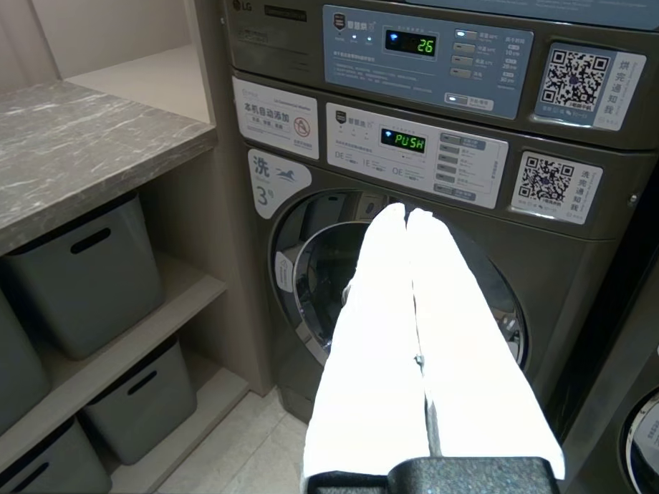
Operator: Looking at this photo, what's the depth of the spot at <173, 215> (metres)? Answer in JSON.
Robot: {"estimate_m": 1.182}
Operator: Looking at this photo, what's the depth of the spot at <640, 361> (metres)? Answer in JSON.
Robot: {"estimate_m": 0.662}
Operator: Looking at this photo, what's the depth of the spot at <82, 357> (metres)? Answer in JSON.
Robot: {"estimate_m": 1.026}
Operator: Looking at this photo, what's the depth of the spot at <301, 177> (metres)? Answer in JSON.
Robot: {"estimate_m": 0.835}
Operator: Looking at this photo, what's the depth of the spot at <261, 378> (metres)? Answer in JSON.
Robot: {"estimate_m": 1.426}
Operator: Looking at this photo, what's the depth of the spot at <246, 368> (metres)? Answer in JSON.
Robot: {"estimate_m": 1.432}
